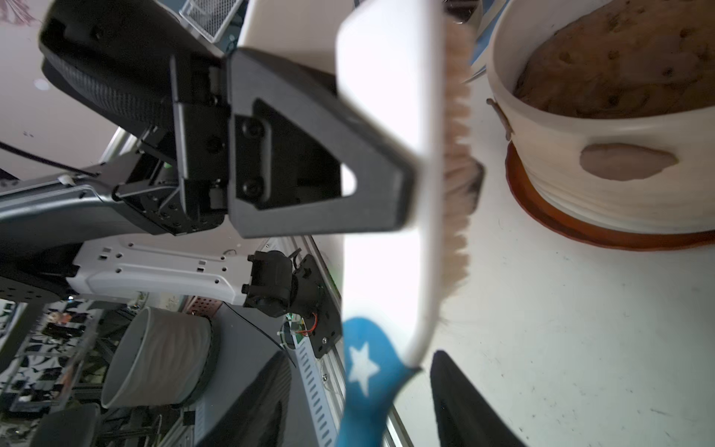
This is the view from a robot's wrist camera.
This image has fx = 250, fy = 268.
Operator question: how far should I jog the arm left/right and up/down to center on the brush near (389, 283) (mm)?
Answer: right: 8, then up: 43
